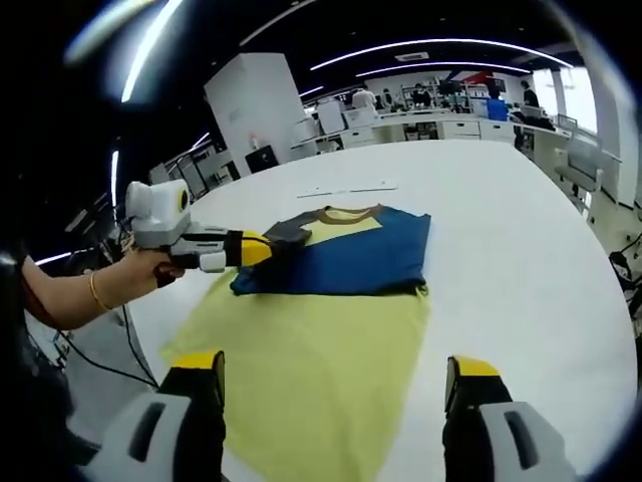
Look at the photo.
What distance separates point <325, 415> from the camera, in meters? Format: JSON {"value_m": 0.15}
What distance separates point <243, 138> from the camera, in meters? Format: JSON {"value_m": 2.58}
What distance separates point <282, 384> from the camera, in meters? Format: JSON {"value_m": 0.18}
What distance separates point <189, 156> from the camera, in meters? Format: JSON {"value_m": 4.49}
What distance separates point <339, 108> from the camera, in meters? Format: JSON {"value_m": 2.01}
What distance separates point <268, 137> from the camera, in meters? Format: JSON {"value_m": 2.55}
